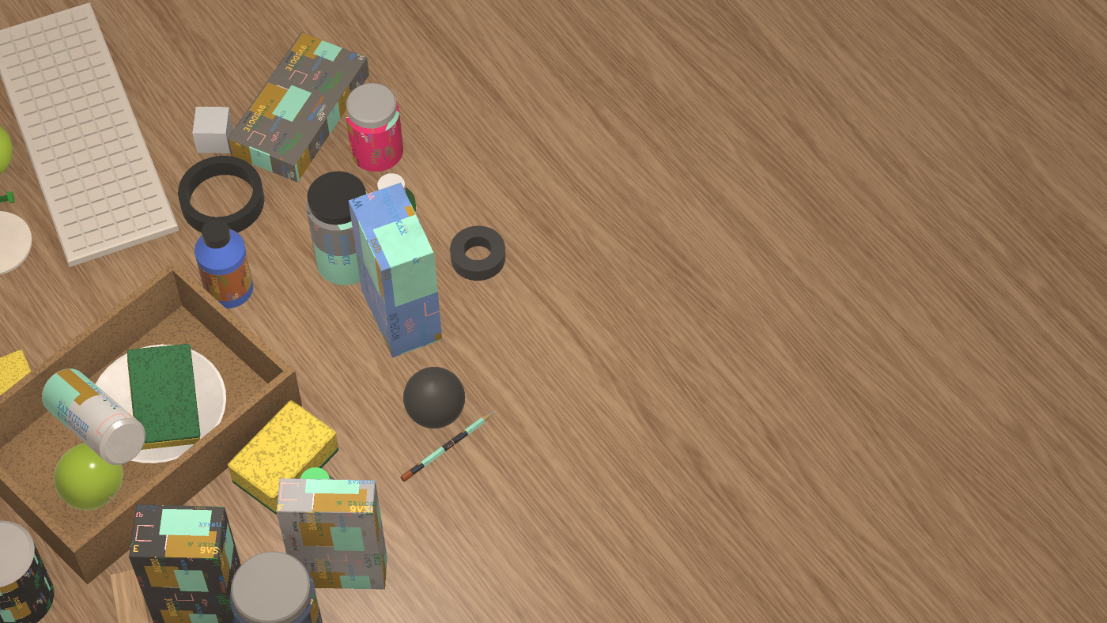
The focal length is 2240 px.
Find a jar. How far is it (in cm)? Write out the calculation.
Position in the image: (374, 127)
Opposite edges: (368, 84), (380, 171)
Size in the image = √((380 − 368)² + (171 − 84)²) = 88 px
True size ≈ 10.6 cm
Depth = focal length × true size ÷ size in the image = 2240 × 10.6 ÷ 88 = 269.8 cm
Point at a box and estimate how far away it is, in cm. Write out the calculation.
Position in the image: (334, 530)
Opposite edges: (281, 532), (382, 534)
Size in the image = √((382 − 281)² + (534 − 532)²) = 101 px
True size ≈ 10.0 cm
Depth = focal length × true size ÷ size in the image = 2240 × 10.0 ÷ 101 = 221.8 cm
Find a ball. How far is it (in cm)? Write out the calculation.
Position in the image: (434, 398)
Opposite edges: (403, 397), (464, 397)
Size in the image = 464 − 403 = 61 px
True size ≈ 6.5 cm
Depth = focal length × true size ÷ size in the image = 2240 × 6.5 ÷ 61 = 238.7 cm
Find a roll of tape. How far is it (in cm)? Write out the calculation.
Position in the image: (216, 169)
Opposite edges: (178, 194), (263, 194)
Size in the image = 263 − 178 = 85 px
True size ≈ 9.8 cm
Depth = focal length × true size ÷ size in the image = 2240 × 9.8 ÷ 85 = 258.3 cm
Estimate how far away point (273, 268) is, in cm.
254.1
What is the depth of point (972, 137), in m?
2.63
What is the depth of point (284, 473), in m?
2.36
